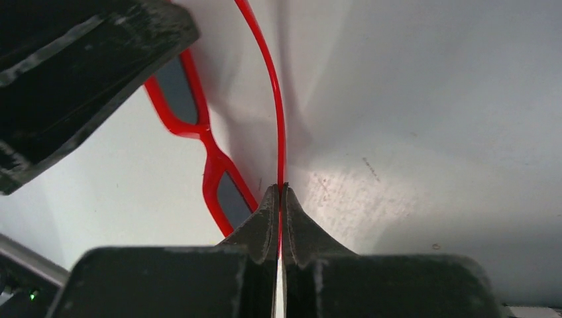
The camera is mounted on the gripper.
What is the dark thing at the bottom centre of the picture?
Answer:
The gripper's fingers
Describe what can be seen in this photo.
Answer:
A pair of sunglasses lies on a pale, slightly marked surface, partly hidden by a black object at the upper left. A thin, curved strip runs down the middle of the view to the dark gripper fingers at the bottom edge. Shadows fall across the surface, and a small green light shows in the lower left corner.
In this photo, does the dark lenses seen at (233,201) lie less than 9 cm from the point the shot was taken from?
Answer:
no
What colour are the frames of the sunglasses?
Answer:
Red
